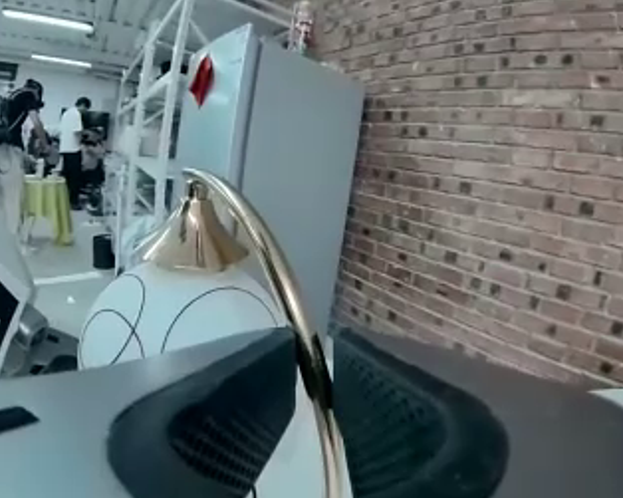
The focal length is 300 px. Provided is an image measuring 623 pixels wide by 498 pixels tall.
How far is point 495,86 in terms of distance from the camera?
0.757 meters

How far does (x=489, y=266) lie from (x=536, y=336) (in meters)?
0.257

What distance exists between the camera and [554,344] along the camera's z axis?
29.45 inches

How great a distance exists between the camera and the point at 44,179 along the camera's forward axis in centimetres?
230.9

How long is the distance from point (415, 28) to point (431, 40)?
9.8 cm

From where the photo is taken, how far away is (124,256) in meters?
1.625

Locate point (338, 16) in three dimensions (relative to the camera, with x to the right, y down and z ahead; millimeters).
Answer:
(133, -1119, 1175)

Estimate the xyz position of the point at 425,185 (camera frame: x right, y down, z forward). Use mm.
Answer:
(405, -214, 1002)

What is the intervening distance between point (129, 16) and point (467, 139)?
4.652m

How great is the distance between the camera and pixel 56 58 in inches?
129.81

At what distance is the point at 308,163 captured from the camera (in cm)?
98.3

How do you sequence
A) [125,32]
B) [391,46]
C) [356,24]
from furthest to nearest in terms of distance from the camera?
[125,32]
[356,24]
[391,46]

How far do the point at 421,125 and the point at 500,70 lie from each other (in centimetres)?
33.1

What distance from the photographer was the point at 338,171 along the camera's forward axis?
109.5 cm

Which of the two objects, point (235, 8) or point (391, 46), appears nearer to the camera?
point (391, 46)

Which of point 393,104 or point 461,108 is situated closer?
point 461,108

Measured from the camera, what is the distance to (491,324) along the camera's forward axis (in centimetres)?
89.4
